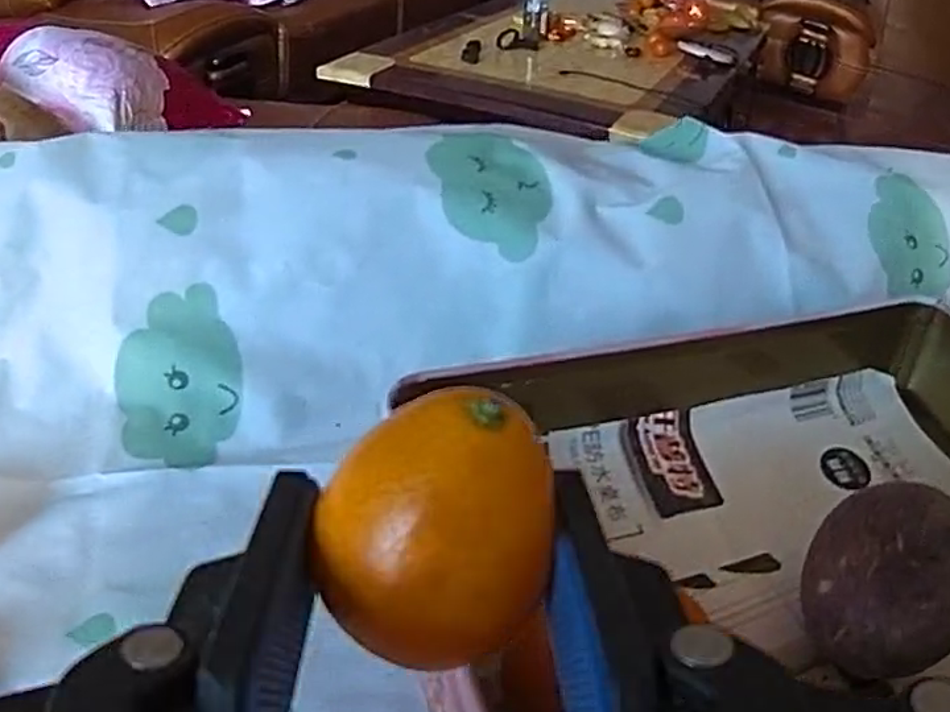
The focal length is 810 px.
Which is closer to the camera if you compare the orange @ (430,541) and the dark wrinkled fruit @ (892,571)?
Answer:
The orange.
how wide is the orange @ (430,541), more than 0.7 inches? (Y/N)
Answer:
Y.
